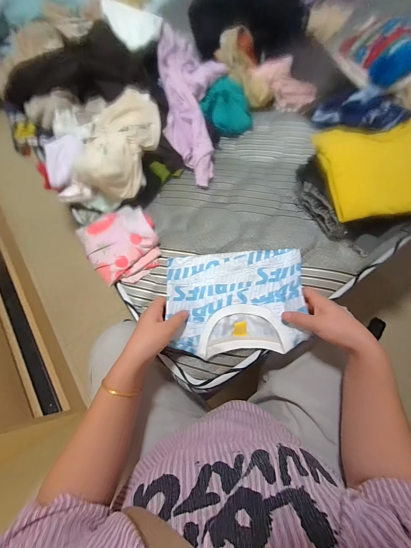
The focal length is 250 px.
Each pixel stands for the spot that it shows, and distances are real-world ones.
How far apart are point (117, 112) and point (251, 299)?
0.55 m

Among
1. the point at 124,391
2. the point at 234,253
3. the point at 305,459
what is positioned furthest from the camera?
the point at 234,253

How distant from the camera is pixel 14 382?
33.33 inches

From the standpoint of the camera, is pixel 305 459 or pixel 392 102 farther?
pixel 392 102

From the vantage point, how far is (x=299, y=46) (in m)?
0.75

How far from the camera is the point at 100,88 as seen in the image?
24.65 inches

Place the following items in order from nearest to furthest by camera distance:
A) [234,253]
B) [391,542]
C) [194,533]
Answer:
[391,542], [194,533], [234,253]

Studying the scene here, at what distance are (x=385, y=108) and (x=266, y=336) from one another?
708 mm

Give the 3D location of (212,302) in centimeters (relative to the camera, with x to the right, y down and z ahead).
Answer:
(1.4, 5.7, 49.0)

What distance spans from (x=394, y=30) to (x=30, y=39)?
109.2 centimetres

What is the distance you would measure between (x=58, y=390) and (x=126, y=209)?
727 mm

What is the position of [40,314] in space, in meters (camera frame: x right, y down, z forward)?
(-0.684, 0.168, 1.055)

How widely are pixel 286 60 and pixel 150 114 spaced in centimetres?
43.2

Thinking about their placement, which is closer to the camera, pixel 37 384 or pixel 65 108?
pixel 65 108

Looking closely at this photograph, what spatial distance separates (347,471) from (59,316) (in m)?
1.12

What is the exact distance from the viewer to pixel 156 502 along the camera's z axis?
265 mm

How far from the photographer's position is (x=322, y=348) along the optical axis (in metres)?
0.48

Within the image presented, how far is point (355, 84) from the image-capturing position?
70.8cm

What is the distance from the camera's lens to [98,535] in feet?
0.77

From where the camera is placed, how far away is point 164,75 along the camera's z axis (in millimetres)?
640

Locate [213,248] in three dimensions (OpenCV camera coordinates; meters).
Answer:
(0.020, -0.058, 0.554)

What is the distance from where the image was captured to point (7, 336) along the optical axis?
91.8 cm

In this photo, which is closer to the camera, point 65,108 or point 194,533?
point 194,533
